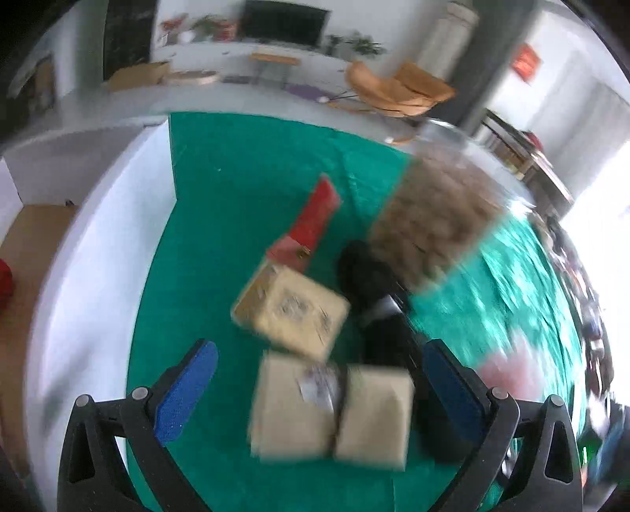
For this image, is point (235, 161) less than 500 millimetres away from the camera? Return a boolean. true
Tell me the distance from the viewpoint to point (117, 312). (Unit: millimetres) 134 millimetres
Is point (201, 208) more in the foreground than point (508, 329)? Return a boolean. true
Estimate depth: point (455, 86). (Unit: millimetres) 1637 millimetres
the depth at point (392, 171), in millimetres? 377 millimetres
What's the distance to point (365, 175) from the camera position, in millimetres? 341 millimetres
